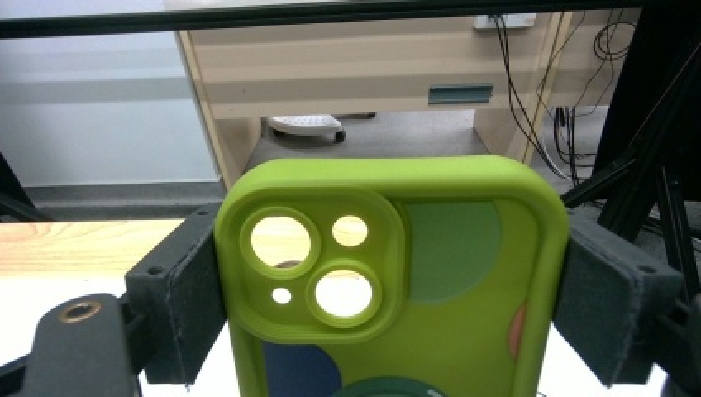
Point x=319, y=95 lies at a distance from the phone case @ x=462, y=330 of about 49.0 inches.
The depth of point x=210, y=33 exceeds that of the phone case @ x=462, y=330 by 41.6 inches.
Relative to the camera, point x=61, y=78 is deeper than point x=414, y=243 by 44.8 inches.
The distance between the lens and point x=27, y=184 is 58.2 inches.
